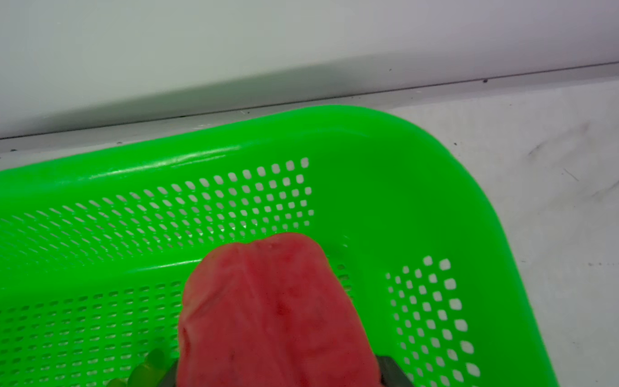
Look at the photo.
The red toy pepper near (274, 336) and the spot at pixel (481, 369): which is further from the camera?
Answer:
The spot at pixel (481, 369).
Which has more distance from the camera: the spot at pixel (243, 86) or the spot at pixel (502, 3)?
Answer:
The spot at pixel (243, 86).
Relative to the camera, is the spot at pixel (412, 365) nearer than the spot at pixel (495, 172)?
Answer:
Yes.
